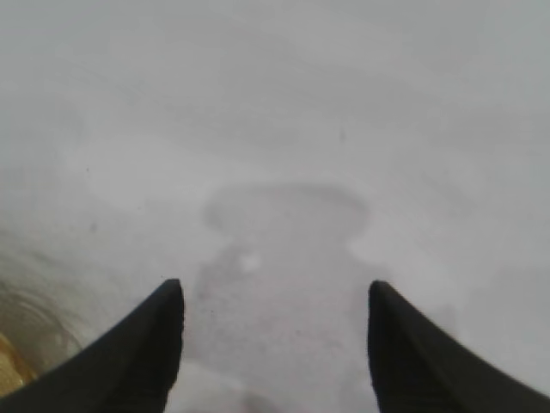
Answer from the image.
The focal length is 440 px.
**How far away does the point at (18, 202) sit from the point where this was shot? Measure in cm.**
24.2

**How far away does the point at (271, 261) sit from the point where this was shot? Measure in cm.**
23.0

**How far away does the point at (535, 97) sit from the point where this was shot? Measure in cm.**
23.8

